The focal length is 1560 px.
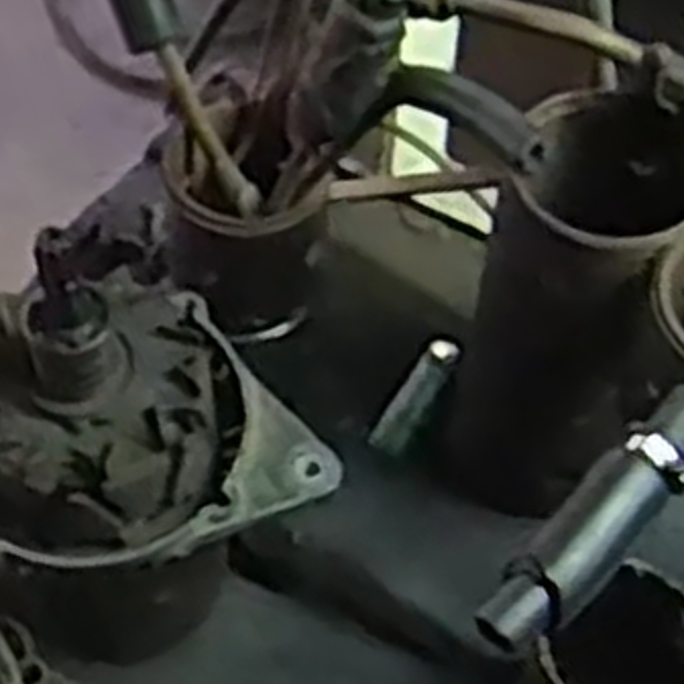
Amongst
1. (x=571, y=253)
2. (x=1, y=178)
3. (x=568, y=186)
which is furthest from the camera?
(x=1, y=178)

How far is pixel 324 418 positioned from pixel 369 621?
0.378 ft

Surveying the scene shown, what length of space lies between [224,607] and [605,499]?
29.9 centimetres

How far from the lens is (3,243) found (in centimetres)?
207.6

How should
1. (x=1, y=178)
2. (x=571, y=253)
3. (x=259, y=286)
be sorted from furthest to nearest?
(x=1, y=178) > (x=259, y=286) > (x=571, y=253)

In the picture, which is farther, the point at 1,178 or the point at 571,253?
the point at 1,178

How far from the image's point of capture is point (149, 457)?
0.62 meters

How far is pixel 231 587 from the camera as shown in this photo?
81.7cm

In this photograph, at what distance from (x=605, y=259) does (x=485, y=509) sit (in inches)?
8.92

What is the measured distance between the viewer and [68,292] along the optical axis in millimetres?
588

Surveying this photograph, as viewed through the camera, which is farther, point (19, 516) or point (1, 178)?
point (1, 178)

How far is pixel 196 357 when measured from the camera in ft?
2.12

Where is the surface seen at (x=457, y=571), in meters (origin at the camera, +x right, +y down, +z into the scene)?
(0.061, 0.121, 0.822)

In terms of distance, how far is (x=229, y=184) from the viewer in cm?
76.5

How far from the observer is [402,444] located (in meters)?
0.87

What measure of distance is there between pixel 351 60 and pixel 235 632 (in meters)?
0.31

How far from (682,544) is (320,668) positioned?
0.694ft

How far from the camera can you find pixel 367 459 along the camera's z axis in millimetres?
868

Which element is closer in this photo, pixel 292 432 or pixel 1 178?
pixel 292 432

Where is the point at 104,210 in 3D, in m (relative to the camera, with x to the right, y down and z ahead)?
(-0.147, -0.081, 0.962)

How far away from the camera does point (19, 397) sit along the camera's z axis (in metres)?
0.63

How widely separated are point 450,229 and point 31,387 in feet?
1.23

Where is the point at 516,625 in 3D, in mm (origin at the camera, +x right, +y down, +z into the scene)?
(61, 99, 543)
